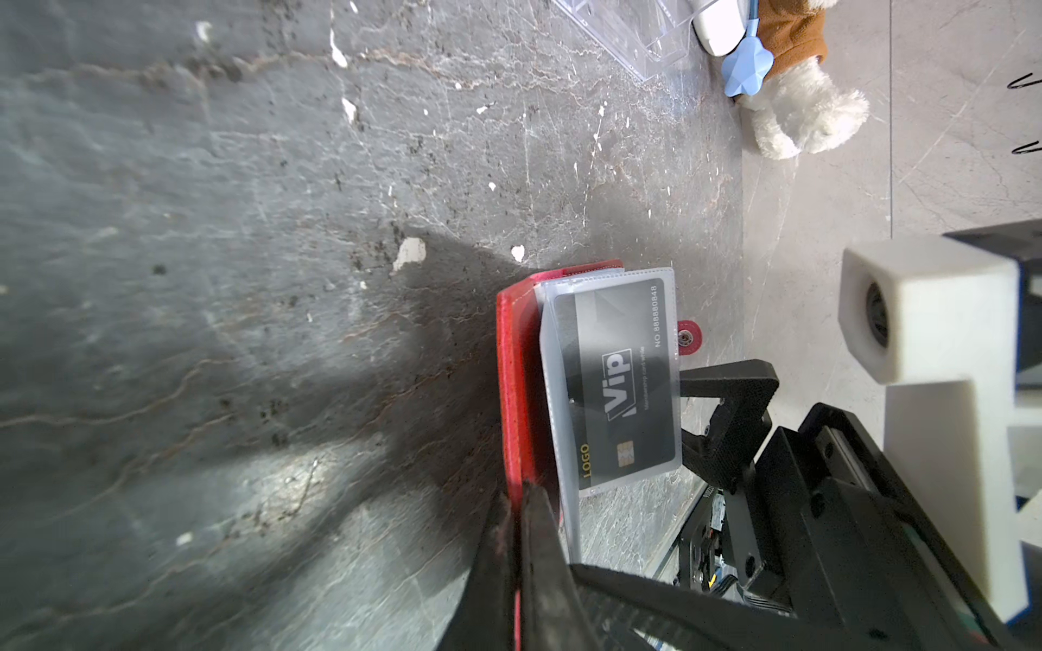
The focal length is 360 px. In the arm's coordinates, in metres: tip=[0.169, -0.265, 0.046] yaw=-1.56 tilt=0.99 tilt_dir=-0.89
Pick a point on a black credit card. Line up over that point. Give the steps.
Black credit card: at (613, 326)
Where the gripper would land: (432, 485)
Gap right in the image ≈ 0.070 m
Gap up in the image ≈ 0.049 m
Image right, in the arm's axes = (cos(yaw), sin(yaw)) = (cos(-1.56), sin(-1.56)) = (0.011, -1.000)
Image up, in the arm's axes = (-sin(yaw), cos(yaw)) = (1.000, 0.011)
Move = gap right · image right + gap up · image up = 0.070 · (0.011, -1.000) + 0.049 · (1.000, 0.011) = (0.050, -0.069) m
Goal = tip + move = (0.169, -0.265) + (0.050, -0.069) = (0.219, -0.334) m
Distance to move = √(0.050² + (-0.069)²) = 0.085 m
Already lined up (within 0.02 m)? 0.085 ≥ 0.02, so no
